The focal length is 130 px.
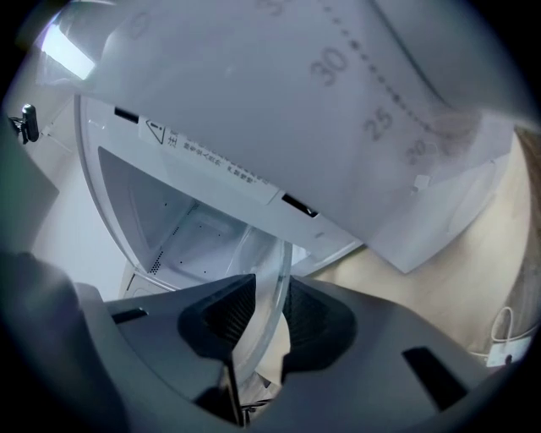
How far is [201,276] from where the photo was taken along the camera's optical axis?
27.6 centimetres

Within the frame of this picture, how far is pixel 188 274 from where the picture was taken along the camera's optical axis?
0.848 ft

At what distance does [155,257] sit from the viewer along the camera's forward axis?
0.223 meters

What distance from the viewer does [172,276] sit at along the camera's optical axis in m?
0.231

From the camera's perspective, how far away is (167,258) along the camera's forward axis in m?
0.246

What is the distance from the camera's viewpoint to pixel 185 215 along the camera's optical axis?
1.112 ft

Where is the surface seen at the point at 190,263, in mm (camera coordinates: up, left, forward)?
(-131, 206, 280)

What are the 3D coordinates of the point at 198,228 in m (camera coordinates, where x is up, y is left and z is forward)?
(-0.050, 0.221, 0.351)

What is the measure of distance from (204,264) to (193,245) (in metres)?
0.061

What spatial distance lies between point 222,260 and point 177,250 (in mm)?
125

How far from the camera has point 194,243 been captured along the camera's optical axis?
32.0cm

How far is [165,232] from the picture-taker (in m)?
0.268

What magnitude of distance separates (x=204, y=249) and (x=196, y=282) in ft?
0.313

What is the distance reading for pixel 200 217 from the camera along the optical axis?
0.374 meters

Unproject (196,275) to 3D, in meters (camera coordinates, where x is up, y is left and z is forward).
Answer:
(-0.157, 0.186, 0.270)
